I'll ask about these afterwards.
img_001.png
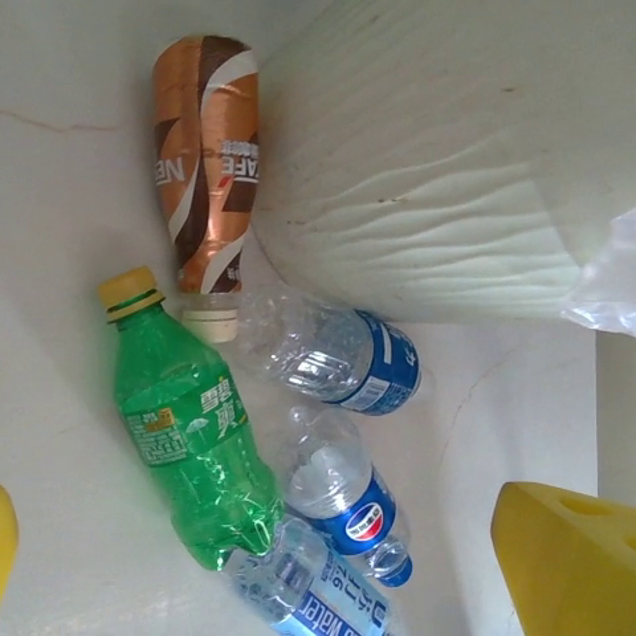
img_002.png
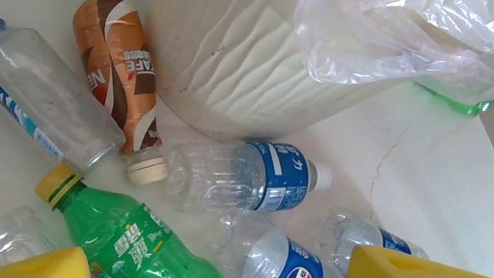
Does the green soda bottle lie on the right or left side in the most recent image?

left

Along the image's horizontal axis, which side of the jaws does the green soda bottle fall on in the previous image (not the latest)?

left

